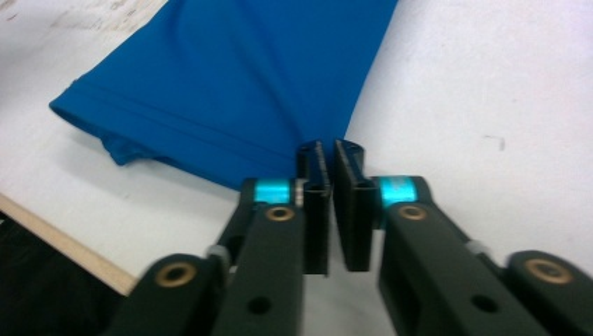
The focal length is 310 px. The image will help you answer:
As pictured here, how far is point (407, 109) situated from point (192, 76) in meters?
0.116

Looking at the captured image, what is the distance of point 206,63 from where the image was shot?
17.3 cm

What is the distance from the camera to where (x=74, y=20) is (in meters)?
0.280

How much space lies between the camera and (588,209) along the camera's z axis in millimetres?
95

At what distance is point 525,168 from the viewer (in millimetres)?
106

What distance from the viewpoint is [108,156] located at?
0.556ft

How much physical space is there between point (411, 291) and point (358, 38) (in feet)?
0.424

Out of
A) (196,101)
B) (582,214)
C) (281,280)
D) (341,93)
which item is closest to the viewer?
(281,280)

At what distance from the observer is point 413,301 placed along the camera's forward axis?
2.40 inches

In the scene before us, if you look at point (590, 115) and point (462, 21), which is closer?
point (590, 115)

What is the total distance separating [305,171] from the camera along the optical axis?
3.96 inches

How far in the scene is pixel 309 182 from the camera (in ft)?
0.273

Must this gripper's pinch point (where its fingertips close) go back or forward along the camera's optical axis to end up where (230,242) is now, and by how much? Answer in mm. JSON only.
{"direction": "back", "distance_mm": 41}

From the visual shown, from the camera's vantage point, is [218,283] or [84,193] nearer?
[218,283]

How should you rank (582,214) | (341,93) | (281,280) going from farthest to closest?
1. (341,93)
2. (582,214)
3. (281,280)

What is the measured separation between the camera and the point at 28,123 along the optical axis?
0.211 meters

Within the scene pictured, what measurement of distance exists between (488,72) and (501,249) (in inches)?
3.05

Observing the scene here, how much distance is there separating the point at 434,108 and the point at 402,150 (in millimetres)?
25

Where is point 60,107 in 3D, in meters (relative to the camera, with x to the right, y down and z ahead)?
(-0.131, -0.034, 0.168)

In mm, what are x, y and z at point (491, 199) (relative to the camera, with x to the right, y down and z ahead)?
(67, 11, 104)

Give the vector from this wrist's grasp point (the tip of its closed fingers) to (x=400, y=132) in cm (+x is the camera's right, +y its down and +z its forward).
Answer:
(3.5, -2.1, 1.5)

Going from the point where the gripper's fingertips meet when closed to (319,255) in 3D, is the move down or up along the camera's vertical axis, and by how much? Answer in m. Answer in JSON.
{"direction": "down", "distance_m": 0.018}

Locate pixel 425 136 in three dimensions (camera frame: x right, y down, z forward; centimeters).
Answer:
(5.3, -1.3, 12.3)

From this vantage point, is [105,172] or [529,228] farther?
[105,172]

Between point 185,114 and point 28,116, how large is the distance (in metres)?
0.148

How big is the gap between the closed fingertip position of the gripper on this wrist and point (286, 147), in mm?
21

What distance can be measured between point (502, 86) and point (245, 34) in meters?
0.132
